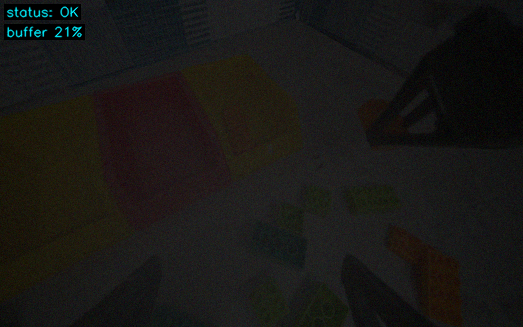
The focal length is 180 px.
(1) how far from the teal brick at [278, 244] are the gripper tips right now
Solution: 0.134 metres.
